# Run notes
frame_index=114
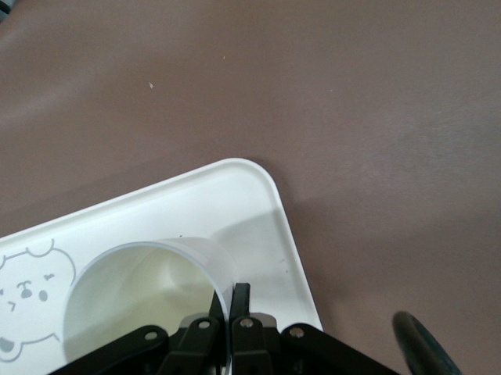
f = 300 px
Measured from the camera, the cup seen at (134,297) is 18 cm away.
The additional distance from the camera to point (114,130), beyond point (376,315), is 3 cm.
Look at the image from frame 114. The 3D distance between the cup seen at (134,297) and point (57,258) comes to 12 cm.
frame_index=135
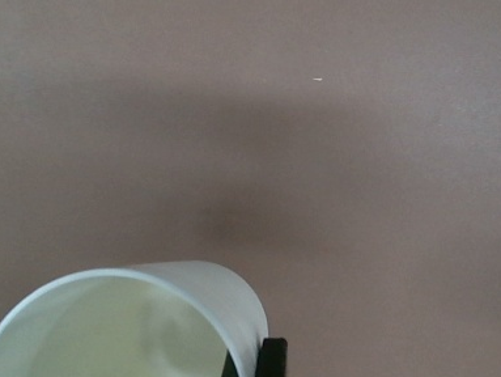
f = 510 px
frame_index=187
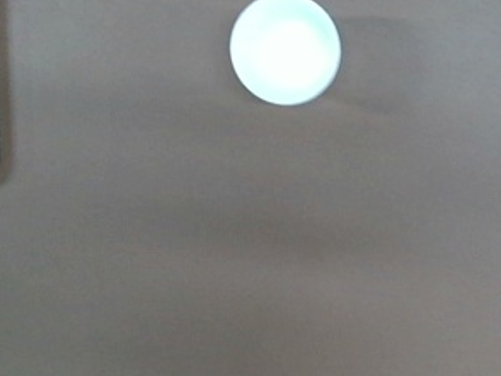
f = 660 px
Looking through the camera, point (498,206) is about 52 cm away.
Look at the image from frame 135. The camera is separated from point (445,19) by 34 cm.
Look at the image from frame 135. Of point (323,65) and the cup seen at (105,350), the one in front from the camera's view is the cup seen at (105,350).
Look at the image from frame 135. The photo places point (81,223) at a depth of 42 cm.
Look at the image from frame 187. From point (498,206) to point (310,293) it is 18 cm.
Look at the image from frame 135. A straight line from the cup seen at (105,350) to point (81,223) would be 24 cm long.
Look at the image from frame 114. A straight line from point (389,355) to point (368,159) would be 14 cm long.
